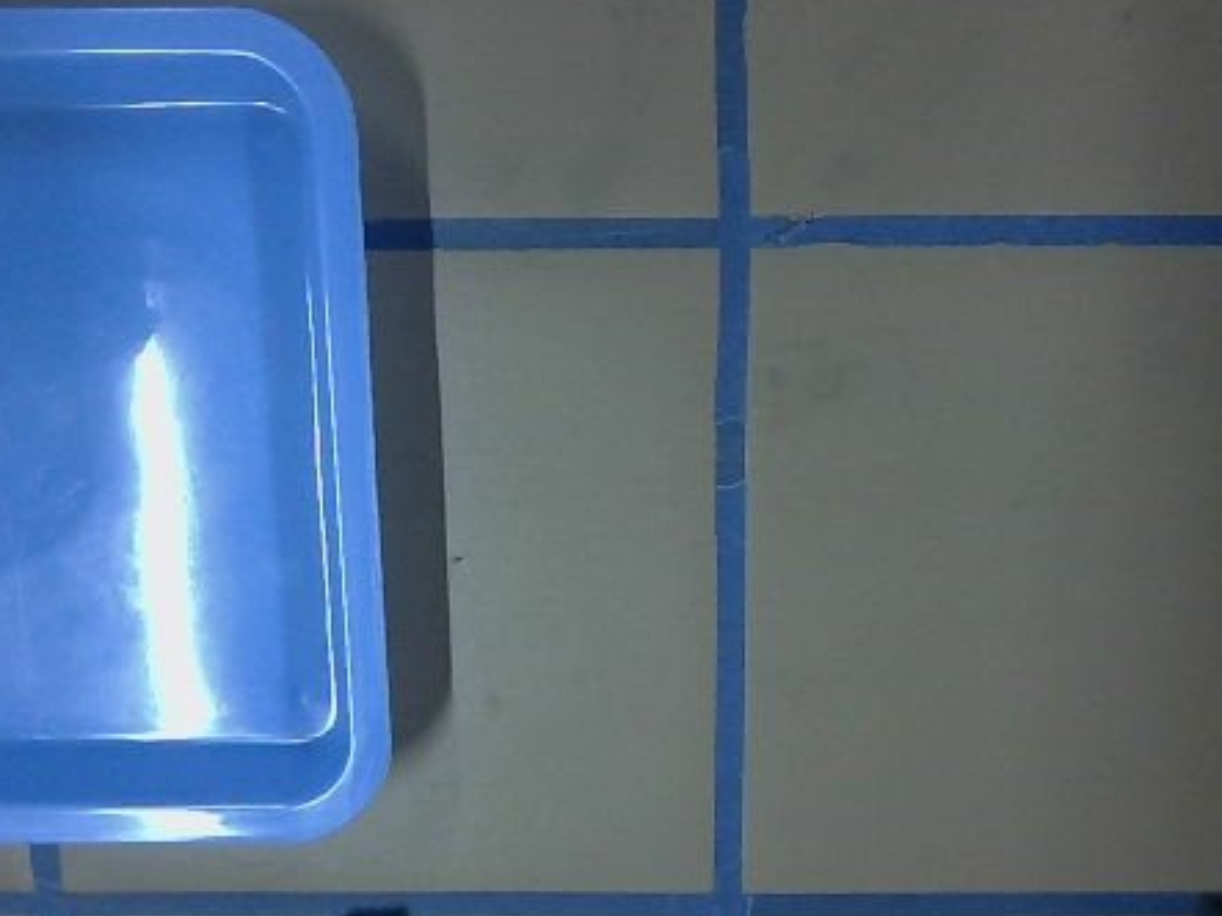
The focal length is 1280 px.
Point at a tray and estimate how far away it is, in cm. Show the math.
Pixel: (59, 415)
Opposite edges: (102, 9), (102, 842)
Size in the image = 842 - 9 = 833 px
Real size: about 26.7 cm
Depth = focal length * real size / size in the image = 1280 * 26.7 / 833 = 41.0 cm
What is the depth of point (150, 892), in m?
0.467
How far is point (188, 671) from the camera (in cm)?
44.8
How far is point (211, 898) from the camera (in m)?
0.467
